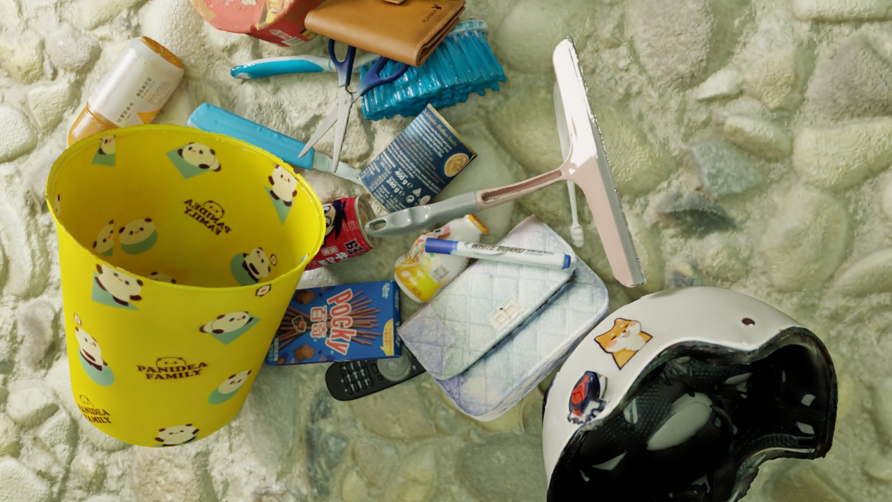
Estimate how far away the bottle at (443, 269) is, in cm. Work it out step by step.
Edge pixels: (400, 289), (480, 220)
True size across the view ≈ 11.3 cm
Apparent size = √((480 - 400)² + (289 - 220)²) = 106 px
Focal length ≈ 640 px
Depth = focal length × true size / apparent size = 640 × 11.3 / 106 = 68.2 cm
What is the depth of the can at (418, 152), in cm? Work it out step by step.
Edge pixels: (379, 202), (454, 129)
True size across the view ≈ 11.2 cm
Apparent size = √((454 - 379)² + (202 - 129)²) = 105 px
Depth = focal length × true size / apparent size = 640 × 11.2 / 105 = 68.3 cm
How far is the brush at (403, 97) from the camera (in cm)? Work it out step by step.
Edge pixels: (233, 77), (488, 30)
True size across the view ≈ 28.8 cm
Apparent size = √((488 - 233)² + (77 - 30)²) = 259 px
Depth = focal length × true size / apparent size = 640 × 28.8 / 259 = 71.2 cm
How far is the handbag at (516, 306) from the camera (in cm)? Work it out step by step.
Edge pixels: (438, 386), (581, 260)
True size across the view ≈ 19.2 cm
Apparent size = √((581 - 438)² + (386 - 260)²) = 191 px
Depth = focal length × true size / apparent size = 640 × 19.2 / 191 = 64.3 cm
